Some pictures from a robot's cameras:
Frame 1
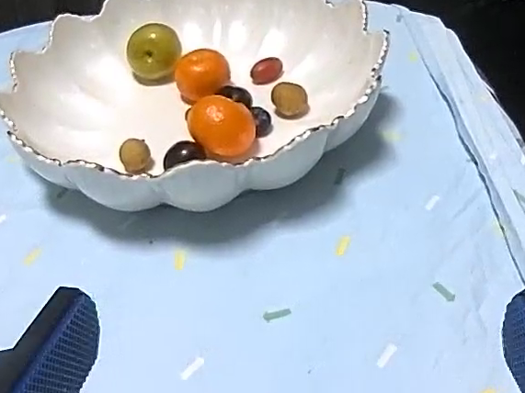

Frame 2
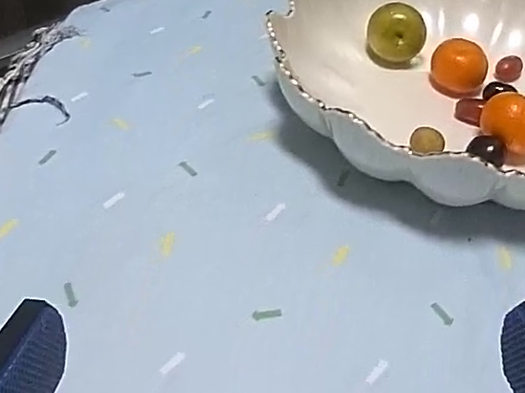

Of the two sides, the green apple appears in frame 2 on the right.
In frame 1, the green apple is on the left.
